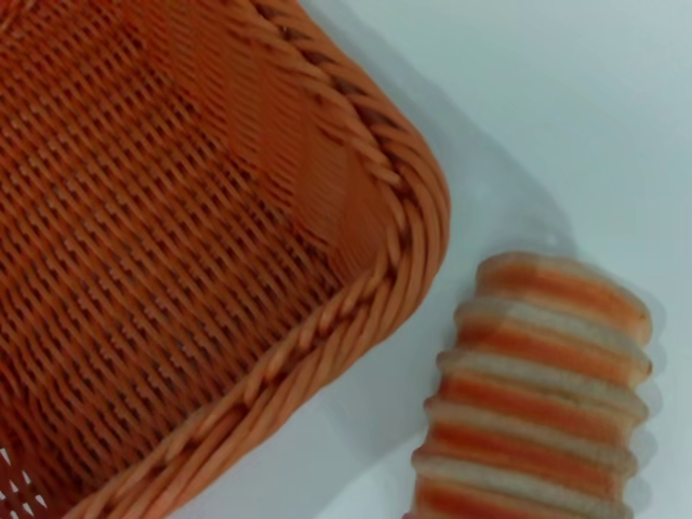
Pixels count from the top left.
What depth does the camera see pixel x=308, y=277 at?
24.7 centimetres from the camera.
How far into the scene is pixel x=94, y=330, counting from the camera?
Maybe 25.8 centimetres.
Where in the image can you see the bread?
x=541, y=378
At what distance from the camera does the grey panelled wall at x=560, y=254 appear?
I can't answer that: there isn't a grey panelled wall in the photo.
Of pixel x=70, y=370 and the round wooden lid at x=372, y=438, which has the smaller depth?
No round wooden lid in view, so I can't say.
